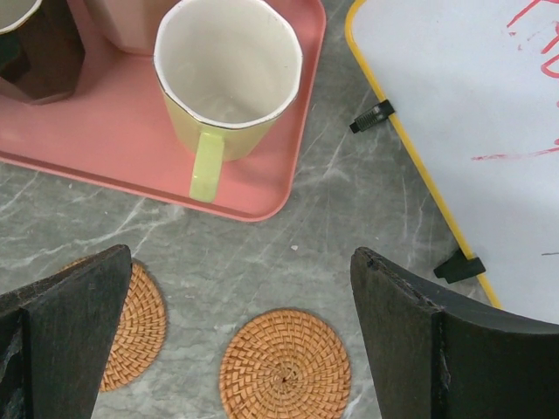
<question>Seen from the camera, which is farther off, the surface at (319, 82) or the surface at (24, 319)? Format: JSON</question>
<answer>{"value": "surface at (319, 82)"}</answer>
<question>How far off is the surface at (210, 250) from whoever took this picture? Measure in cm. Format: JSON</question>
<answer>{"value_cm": 30.4}</answer>
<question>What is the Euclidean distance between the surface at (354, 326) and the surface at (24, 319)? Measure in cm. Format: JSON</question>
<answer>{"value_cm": 28.3}</answer>
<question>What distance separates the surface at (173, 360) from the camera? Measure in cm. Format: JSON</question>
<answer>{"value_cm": 28.7}</answer>
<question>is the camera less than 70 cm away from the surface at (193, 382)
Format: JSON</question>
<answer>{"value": true}</answer>
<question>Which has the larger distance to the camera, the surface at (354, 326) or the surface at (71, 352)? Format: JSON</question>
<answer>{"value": "surface at (354, 326)"}</answer>
